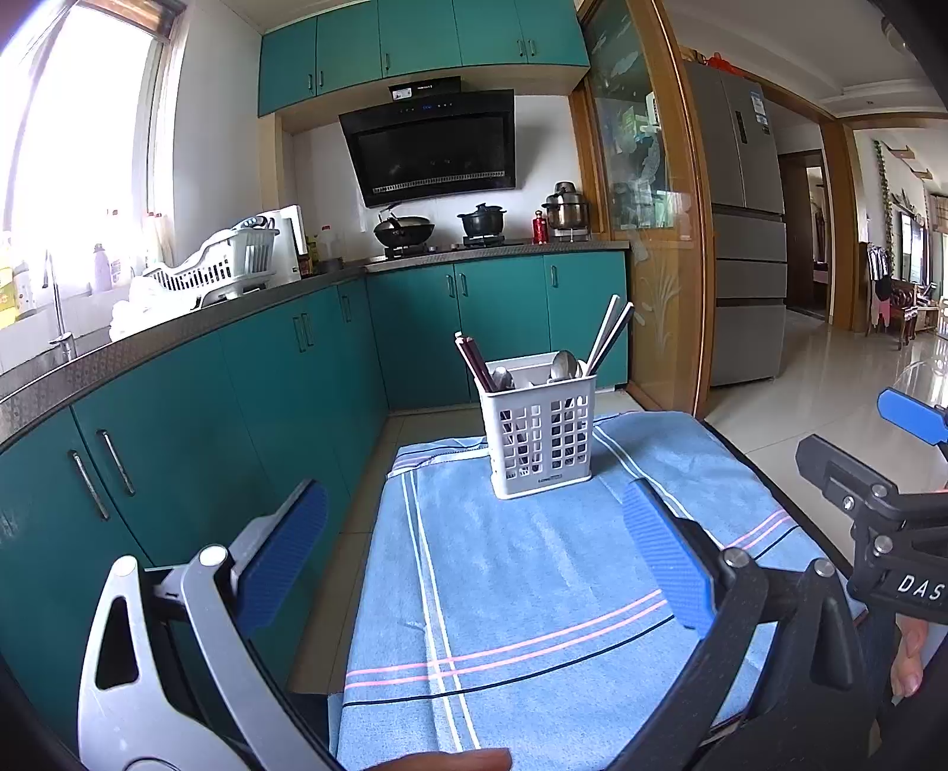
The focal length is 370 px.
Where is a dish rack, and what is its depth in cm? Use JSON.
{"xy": [538, 426], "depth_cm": 43.8}
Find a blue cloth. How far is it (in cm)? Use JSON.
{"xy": [531, 603], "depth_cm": 30.5}
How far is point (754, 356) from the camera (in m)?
1.636
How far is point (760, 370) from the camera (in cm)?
167.0
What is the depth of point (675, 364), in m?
1.355
